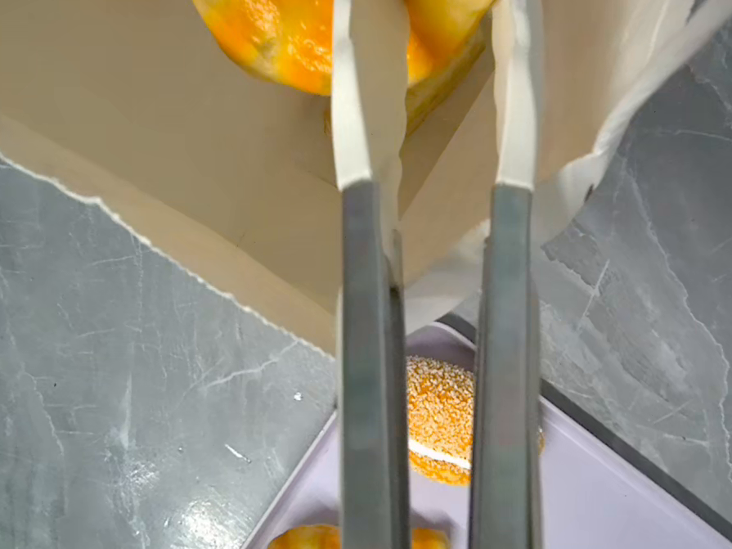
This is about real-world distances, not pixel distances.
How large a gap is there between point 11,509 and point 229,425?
5.82 inches

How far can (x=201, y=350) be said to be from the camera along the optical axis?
375mm

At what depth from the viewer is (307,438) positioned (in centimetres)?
35.7

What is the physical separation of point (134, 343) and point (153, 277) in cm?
4.2

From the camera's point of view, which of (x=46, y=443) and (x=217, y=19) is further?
(x=46, y=443)

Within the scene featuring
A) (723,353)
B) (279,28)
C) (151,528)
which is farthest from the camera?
(151,528)

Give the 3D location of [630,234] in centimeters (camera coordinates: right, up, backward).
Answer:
(17.8, 2.4, -35.6)

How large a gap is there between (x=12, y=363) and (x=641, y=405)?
41.2 centimetres

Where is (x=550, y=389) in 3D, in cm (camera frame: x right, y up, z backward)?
(12.2, -7.1, -34.5)

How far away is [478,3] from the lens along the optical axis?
0.469 ft

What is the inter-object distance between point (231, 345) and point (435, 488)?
0.523 ft

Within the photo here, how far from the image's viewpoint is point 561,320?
0.351 m

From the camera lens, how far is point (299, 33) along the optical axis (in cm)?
16.1

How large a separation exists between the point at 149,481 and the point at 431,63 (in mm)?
318

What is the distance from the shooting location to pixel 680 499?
0.323 meters

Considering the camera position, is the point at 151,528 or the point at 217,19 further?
the point at 151,528

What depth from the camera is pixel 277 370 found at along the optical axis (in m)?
0.367

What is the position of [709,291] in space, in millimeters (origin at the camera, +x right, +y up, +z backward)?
(229, -11, -343)

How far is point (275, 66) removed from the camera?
0.170 meters

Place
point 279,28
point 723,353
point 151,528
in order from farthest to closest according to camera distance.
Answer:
point 151,528, point 723,353, point 279,28

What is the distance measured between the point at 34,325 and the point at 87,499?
11.3 centimetres

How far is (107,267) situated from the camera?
391 mm
